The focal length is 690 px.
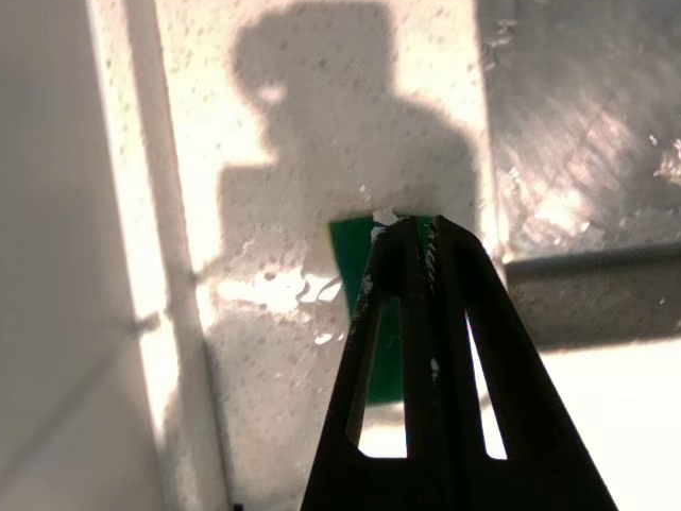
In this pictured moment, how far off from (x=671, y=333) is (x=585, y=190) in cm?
21.7

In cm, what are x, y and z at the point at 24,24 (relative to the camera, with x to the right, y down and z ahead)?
(-10.5, -7.7, 23.3)

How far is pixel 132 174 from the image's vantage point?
0.961 ft

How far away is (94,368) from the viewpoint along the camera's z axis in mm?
261

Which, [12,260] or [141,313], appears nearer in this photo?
[12,260]

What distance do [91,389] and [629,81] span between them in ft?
1.509

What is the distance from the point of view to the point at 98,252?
0.271m

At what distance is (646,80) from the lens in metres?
0.531

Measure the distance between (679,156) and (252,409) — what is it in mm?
403

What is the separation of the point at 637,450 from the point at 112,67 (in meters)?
0.310

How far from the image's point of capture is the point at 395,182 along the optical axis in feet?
1.111

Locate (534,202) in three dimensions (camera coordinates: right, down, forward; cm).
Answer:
(15.3, -4.2, 53.6)

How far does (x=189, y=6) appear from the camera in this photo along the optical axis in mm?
338

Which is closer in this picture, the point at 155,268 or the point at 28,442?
the point at 28,442

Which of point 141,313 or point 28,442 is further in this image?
point 141,313

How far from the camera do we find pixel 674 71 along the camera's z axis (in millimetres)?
536

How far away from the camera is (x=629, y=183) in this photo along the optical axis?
0.539m

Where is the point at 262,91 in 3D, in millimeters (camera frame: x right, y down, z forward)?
(-38, -80, 340)

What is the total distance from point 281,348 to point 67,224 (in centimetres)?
13.8

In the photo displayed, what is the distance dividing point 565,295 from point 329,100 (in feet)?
0.757

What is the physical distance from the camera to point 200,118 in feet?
1.124
